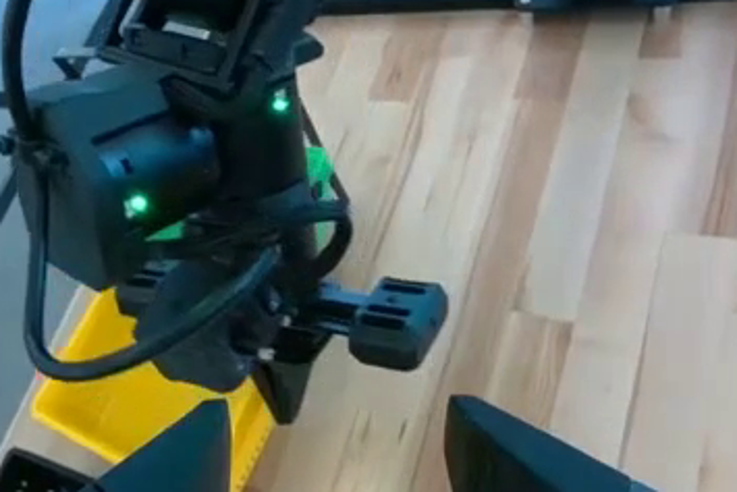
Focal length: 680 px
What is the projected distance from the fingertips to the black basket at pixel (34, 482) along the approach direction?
31.2cm
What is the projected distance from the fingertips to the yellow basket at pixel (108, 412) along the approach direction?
37.3cm
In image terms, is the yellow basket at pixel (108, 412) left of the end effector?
Yes
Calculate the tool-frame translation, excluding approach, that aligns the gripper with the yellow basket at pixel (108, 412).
14.1cm left; 19.9cm down
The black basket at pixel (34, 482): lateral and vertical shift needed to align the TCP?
18.3cm left; 22.3cm down
